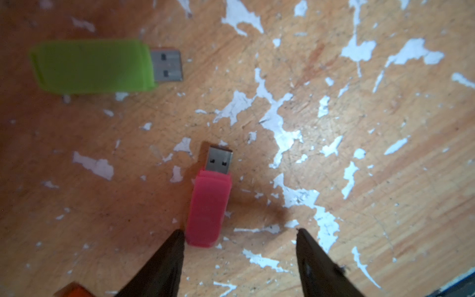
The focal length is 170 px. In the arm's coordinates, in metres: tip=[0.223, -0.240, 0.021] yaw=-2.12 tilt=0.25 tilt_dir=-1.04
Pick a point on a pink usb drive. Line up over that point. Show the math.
Pink usb drive: pixel (208, 203)
Going straight down, the gripper lands at: (239, 231)
Offset right in the image ≈ -0.017 m
Offset up in the image ≈ 0.024 m
Image right, in the arm's axes = (cos(yaw), sin(yaw)) = (cos(-2.12), sin(-2.12)) = (-0.522, -0.853)
Image up, in the arm's axes = (-sin(yaw), cos(yaw)) = (0.853, -0.522)
Move = offset right · image right + offset up · image up = -0.017 · (-0.522, -0.853) + 0.024 · (0.853, -0.522) = (0.029, 0.002) m
New position = tip + move = (0.223, -0.240) + (0.029, 0.002) = (0.252, -0.238) m
Length of the move = √(0.029² + 0.002²) = 0.029 m
Lined up to begin with (within 0.02 m)? 0.029 ≥ 0.02, so no
